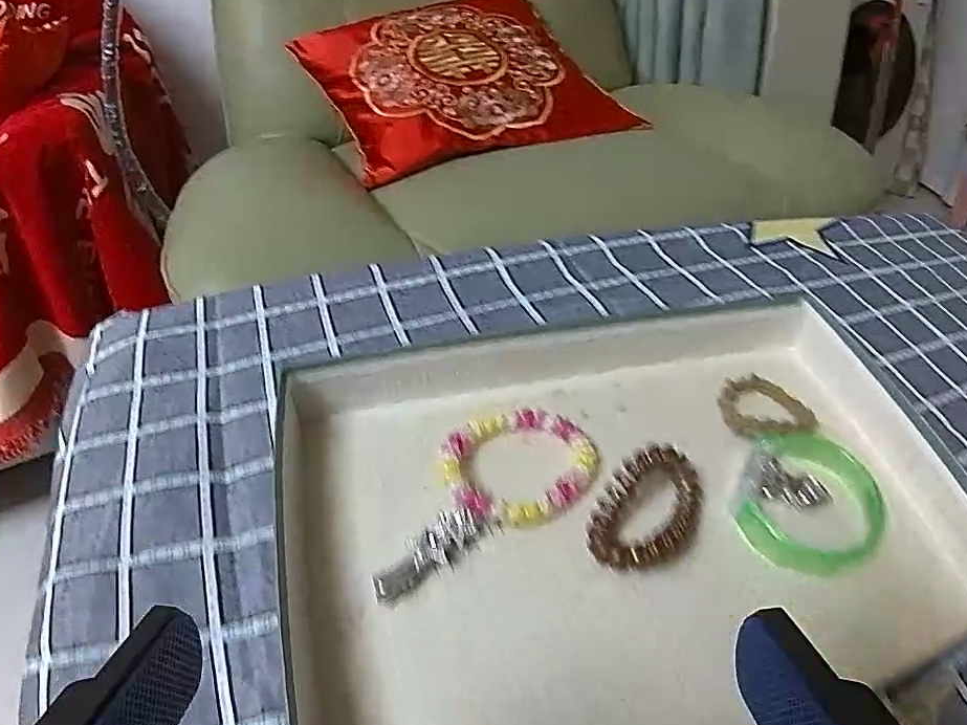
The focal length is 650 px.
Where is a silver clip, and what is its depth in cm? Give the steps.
Location: (452, 530)
Endpoints: (375, 595), (474, 517)
Span in pixels = √((474 − 375)² + (595 − 517)²) = 126 px
Physical span ≈ 5.1 cm
Distance = focal length × physical span / span in pixels = 650 × 5.1 / 126 = 26.3 cm
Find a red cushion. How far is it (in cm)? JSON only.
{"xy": [429, 85], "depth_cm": 79.9}
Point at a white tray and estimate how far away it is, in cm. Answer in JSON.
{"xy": [533, 681], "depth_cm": 21.3}
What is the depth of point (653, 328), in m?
0.321
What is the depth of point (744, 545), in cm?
24.9
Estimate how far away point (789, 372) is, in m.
0.332
